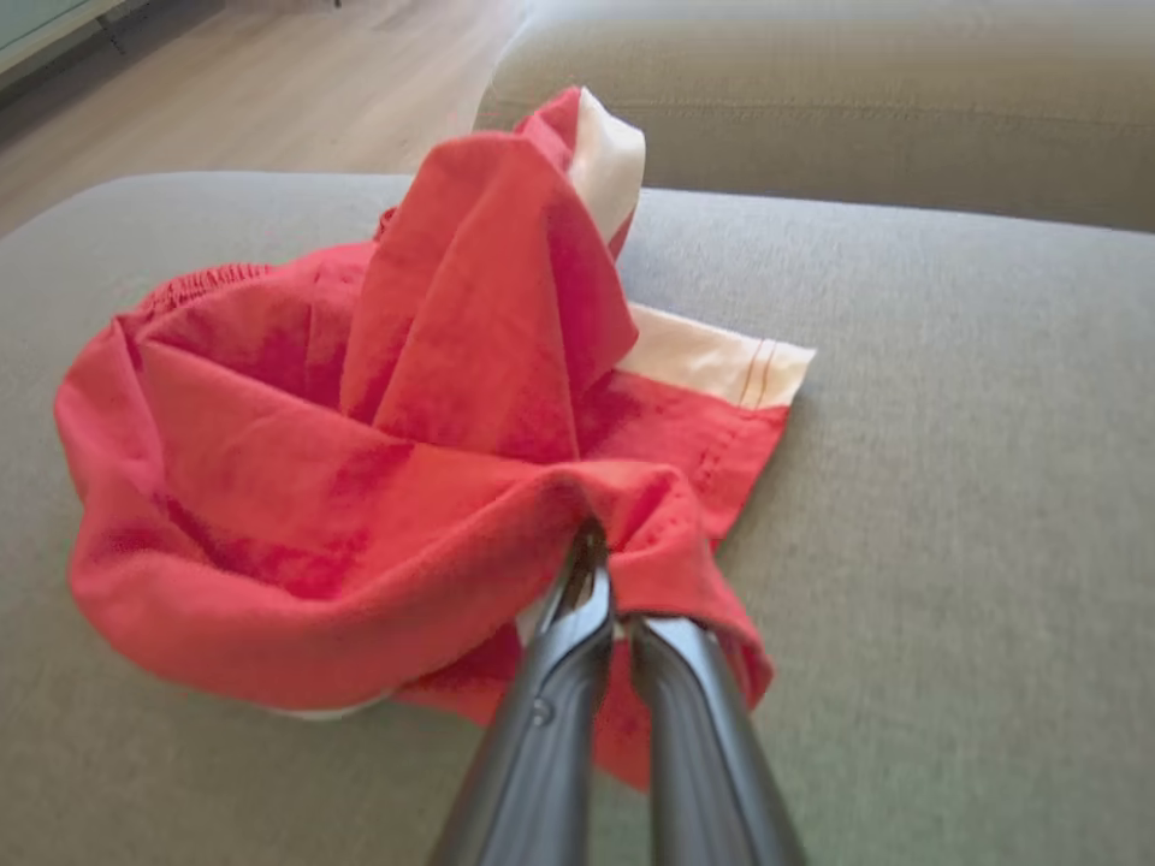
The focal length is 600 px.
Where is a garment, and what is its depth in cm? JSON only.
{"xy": [323, 457], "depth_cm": 16.0}
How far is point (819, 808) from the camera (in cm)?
12.8
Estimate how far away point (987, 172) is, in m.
0.390
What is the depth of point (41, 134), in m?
1.408
